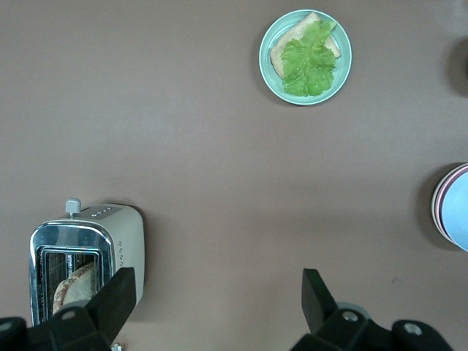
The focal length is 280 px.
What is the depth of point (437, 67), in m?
0.625
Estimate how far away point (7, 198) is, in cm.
66.4
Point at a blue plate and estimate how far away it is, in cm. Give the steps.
Location: (454, 217)
Opposite edges: (454, 180), (454, 242)
Size in the image = 242 - 180 = 62 px
True size ≈ 13.0 cm
Depth = focal length · true size / size in the image = 280 · 13.0 / 62 = 58.7 cm
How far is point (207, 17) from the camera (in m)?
0.619
